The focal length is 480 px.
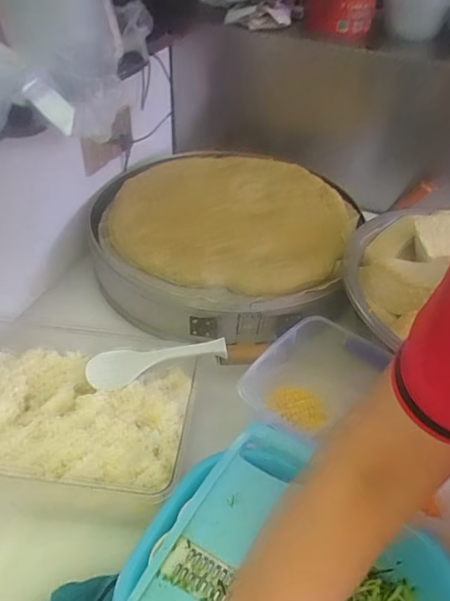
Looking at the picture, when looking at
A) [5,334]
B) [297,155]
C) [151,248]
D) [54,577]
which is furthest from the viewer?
[297,155]

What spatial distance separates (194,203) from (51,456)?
0.518m

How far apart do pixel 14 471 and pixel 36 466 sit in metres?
0.025

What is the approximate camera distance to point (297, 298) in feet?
2.507

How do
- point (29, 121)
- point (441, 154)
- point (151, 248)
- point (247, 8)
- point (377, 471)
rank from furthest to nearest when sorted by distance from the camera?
point (441, 154) → point (247, 8) → point (151, 248) → point (29, 121) → point (377, 471)

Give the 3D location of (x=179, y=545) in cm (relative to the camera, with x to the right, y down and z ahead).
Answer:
(-4.5, 23.9, 46.4)

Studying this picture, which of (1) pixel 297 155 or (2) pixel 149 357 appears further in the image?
(1) pixel 297 155

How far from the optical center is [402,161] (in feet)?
3.693

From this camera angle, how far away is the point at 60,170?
789 millimetres

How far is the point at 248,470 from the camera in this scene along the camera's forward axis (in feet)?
1.724

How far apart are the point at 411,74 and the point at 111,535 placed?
1035 mm

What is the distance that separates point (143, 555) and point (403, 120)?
3.301ft

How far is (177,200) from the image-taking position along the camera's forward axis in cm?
91.6

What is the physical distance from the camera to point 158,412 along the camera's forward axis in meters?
0.628

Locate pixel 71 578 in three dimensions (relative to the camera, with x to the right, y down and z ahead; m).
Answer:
(-0.179, 0.323, 0.554)

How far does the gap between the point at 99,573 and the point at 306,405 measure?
347 millimetres

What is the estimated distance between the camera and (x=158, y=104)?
3.413 feet

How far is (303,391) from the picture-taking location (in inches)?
28.26

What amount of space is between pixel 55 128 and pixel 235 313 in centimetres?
36.3

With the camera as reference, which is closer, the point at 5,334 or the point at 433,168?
the point at 5,334

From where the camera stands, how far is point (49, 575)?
552 mm

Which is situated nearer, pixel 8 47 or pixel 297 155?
pixel 8 47

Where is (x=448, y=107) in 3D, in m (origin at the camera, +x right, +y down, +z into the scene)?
(0.486, -0.419, 1.047)
